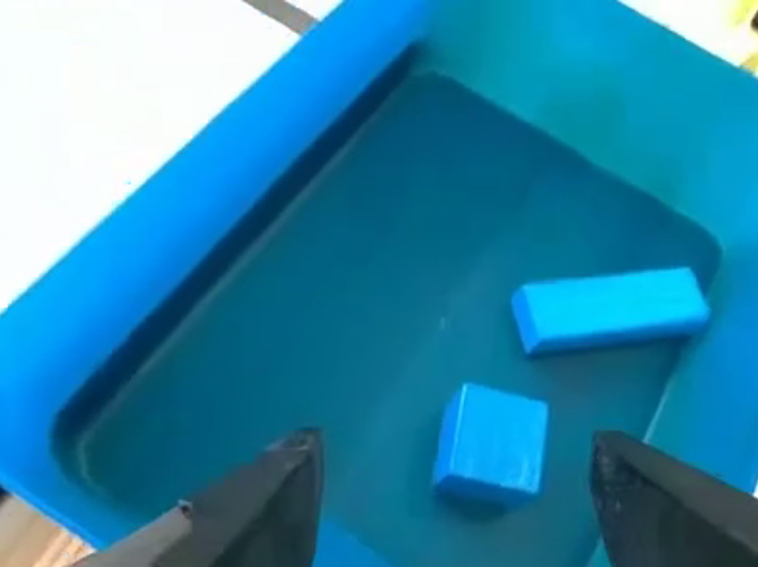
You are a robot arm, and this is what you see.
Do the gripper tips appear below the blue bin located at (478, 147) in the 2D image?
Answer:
yes
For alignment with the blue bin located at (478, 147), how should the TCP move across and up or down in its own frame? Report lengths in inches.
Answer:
0.7 in right, 1.8 in up
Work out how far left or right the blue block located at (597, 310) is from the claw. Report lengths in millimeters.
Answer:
60 mm right
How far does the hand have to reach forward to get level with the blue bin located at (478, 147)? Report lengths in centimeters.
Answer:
about 19.7 cm
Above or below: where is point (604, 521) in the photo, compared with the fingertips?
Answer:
below
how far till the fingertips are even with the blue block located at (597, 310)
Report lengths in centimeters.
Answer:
about 13.1 cm
